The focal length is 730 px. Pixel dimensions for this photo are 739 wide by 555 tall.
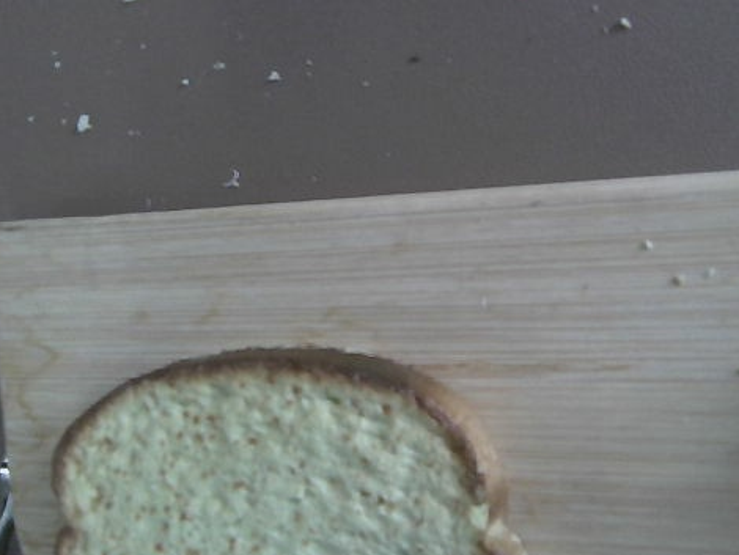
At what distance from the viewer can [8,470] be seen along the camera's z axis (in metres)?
0.203

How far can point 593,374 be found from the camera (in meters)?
0.153

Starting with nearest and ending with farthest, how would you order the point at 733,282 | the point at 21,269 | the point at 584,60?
the point at 733,282, the point at 584,60, the point at 21,269

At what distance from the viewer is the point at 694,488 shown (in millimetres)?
150

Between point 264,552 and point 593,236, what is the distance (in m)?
0.097

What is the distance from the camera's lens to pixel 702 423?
148 mm

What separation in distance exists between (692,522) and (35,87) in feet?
0.660

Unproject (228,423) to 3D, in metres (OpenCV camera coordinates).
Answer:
(-0.030, 0.031, 0.159)

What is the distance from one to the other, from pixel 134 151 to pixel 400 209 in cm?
8.3

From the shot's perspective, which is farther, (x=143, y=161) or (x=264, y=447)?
(x=143, y=161)

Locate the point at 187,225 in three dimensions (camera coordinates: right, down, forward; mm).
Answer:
(-44, -13, 178)

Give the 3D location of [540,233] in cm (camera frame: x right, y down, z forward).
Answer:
(3.6, -0.9, 15.3)

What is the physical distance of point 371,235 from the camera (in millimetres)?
165

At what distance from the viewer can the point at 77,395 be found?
0.192m

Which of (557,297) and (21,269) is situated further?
(21,269)

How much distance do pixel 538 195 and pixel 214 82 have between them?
0.093 m

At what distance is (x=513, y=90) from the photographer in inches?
6.66

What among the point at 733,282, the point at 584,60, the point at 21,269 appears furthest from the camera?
the point at 21,269

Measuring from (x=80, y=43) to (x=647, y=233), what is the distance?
0.518 ft

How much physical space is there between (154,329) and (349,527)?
6.9 cm

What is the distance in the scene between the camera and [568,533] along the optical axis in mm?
159

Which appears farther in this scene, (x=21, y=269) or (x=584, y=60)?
(x=21, y=269)

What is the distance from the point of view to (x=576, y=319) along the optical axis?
0.153 meters
